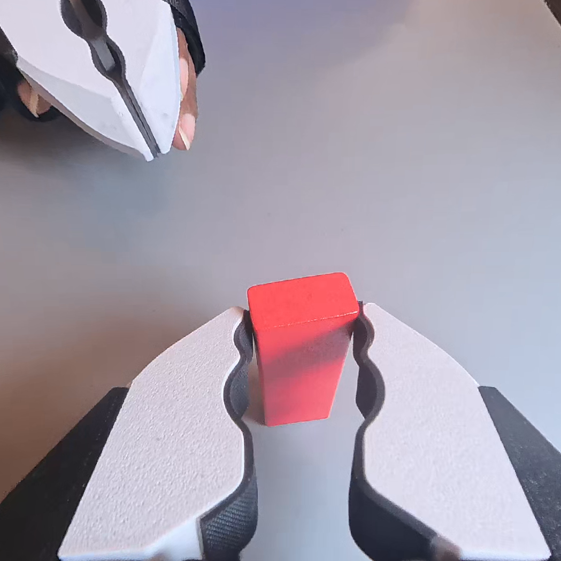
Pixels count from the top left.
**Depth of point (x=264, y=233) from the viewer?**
251 millimeters.

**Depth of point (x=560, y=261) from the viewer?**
232 millimeters.

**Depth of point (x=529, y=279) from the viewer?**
226 millimeters.

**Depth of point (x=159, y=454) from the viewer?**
76 millimeters.

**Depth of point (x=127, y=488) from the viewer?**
69 millimeters.

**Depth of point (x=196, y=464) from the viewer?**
73 millimeters.

